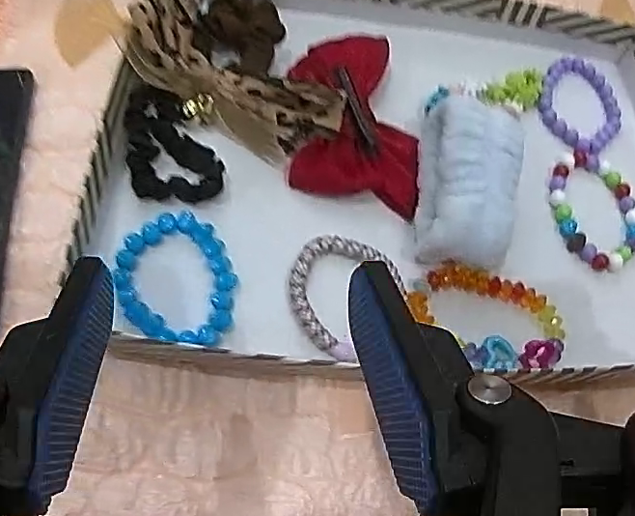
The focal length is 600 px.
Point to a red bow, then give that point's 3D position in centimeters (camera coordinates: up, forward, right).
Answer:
[345,131], at (6.3, 29.6, 1.5)

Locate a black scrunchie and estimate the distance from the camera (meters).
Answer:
(174,160), 0.290 meters

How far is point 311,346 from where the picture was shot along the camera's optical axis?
0.869ft

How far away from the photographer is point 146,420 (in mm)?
242

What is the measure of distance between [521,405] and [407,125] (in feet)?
0.840

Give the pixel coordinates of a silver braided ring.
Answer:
(313,290)

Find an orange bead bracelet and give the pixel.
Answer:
(501, 293)

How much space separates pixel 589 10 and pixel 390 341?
37.6 centimetres

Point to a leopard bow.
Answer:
(196, 64)

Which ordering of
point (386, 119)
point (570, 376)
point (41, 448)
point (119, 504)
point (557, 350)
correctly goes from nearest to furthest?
point (41, 448), point (119, 504), point (570, 376), point (557, 350), point (386, 119)

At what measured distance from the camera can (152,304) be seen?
26.0 centimetres

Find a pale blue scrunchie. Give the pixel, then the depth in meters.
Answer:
[468, 184], 0.265 meters

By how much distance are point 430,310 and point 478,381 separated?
0.193 metres

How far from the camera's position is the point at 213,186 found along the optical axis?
0.279 metres

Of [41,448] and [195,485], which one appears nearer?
[41,448]

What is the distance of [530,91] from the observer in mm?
336

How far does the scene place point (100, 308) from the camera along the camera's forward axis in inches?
4.32

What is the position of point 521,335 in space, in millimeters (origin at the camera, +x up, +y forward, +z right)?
(-41, 281, 100)

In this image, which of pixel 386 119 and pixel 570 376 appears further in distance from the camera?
pixel 386 119

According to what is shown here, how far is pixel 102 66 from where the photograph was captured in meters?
0.312

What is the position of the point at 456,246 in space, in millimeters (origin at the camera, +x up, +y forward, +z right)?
(3, 265, 63)

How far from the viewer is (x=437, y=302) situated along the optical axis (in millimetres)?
282

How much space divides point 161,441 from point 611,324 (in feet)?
0.746
